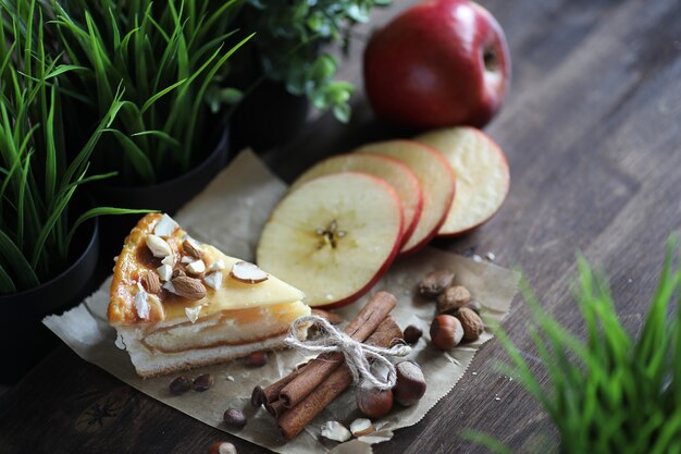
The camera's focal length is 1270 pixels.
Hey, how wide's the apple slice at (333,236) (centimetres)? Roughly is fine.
around 7 cm
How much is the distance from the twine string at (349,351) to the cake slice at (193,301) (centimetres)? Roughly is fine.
around 7 cm
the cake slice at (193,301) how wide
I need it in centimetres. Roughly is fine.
around 6 cm
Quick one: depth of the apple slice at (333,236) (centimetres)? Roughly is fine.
around 62 cm
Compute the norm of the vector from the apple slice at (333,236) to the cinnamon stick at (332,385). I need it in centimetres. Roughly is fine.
around 9 cm
